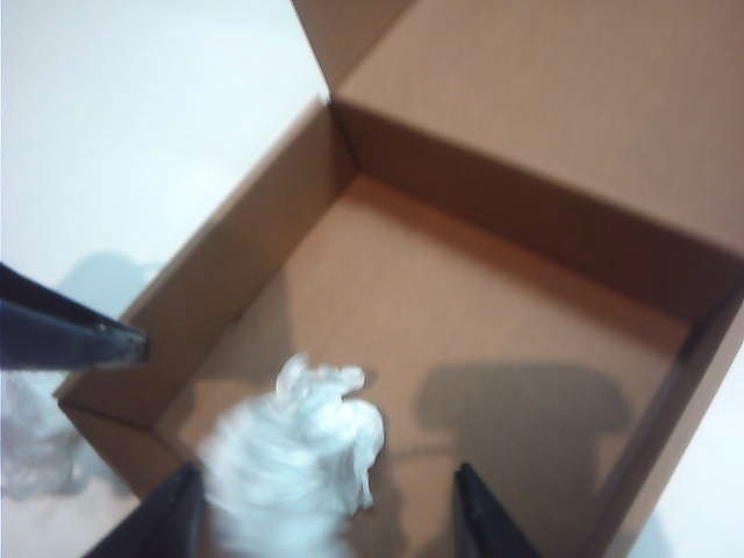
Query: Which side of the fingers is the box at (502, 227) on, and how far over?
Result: Looks like 6.5 cm to the right.
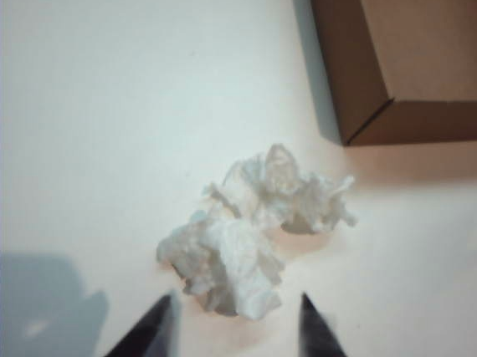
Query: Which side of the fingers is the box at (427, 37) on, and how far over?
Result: Looks like 13.6 cm to the right.
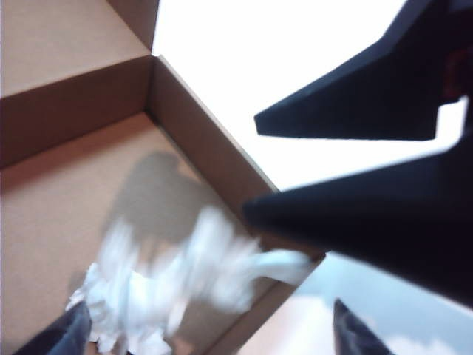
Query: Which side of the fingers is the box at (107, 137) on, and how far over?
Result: Looks like 9.9 cm to the left.
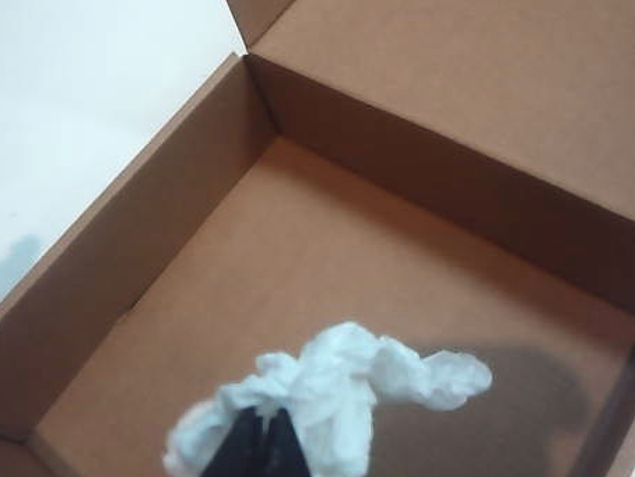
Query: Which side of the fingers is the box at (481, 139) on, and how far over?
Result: Looks like 6.2 cm to the right.
